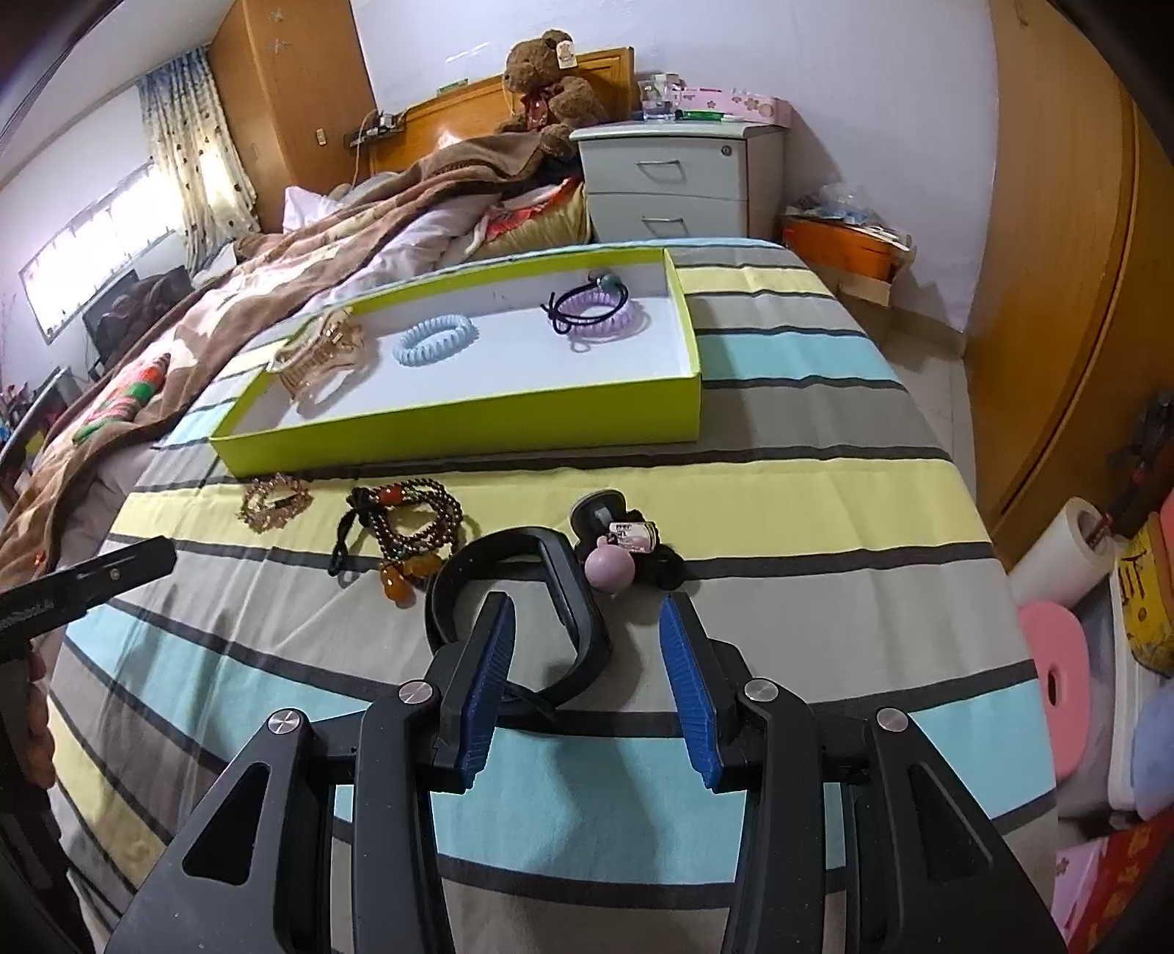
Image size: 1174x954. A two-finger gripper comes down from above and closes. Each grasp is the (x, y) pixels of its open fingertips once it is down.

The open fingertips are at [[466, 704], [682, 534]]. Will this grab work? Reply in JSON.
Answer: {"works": true}

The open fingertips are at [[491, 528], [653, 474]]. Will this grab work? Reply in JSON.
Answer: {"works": false, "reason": "slips"}

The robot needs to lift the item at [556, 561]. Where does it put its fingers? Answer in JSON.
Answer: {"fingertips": [[518, 604], [692, 526]]}

